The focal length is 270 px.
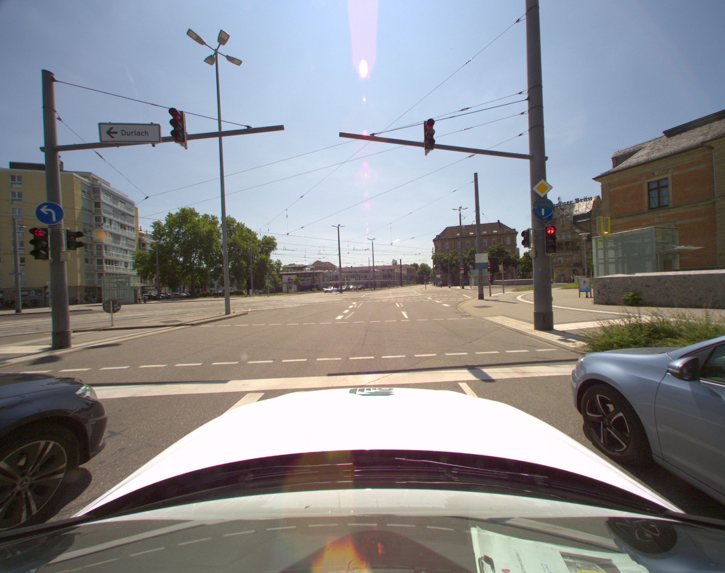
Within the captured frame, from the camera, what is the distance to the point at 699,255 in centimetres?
2139

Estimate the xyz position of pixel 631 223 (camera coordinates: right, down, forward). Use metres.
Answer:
(24.16, -5.57, 24.87)

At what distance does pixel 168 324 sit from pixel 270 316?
172 inches

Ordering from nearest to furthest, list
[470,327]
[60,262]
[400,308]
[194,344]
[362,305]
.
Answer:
[194,344] < [470,327] < [400,308] < [362,305] < [60,262]

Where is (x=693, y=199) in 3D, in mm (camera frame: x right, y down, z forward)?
(25927, -6736, 21566)

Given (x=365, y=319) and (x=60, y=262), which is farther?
(x=60, y=262)

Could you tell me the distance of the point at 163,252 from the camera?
56.0 metres

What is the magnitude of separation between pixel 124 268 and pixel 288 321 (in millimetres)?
67980

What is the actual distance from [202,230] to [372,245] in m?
41.4

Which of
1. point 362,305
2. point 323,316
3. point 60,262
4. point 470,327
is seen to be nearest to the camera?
point 470,327

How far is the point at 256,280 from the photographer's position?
73431mm

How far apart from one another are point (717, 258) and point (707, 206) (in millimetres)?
4054

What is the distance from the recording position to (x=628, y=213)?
25051mm

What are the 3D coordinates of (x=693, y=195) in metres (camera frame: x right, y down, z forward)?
(25.93, -7.03, 21.56)

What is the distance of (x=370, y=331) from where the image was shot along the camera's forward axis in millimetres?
9077

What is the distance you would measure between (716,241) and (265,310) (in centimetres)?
3386

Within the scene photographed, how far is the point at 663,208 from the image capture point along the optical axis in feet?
75.5

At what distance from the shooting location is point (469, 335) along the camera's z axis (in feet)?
26.6

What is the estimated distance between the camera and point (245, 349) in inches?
264

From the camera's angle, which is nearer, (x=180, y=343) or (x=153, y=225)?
(x=180, y=343)

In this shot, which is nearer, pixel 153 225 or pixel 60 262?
pixel 60 262

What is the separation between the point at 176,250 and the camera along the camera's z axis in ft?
192

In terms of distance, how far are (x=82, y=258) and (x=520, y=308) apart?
6882cm
